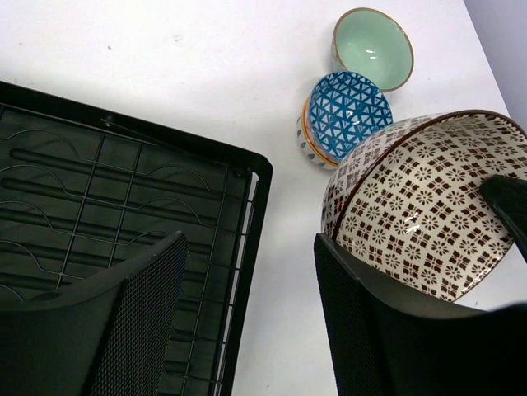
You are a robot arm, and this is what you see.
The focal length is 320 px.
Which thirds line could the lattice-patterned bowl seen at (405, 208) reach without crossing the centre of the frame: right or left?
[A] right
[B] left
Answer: A
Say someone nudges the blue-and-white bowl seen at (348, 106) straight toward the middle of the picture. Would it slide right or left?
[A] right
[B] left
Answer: B
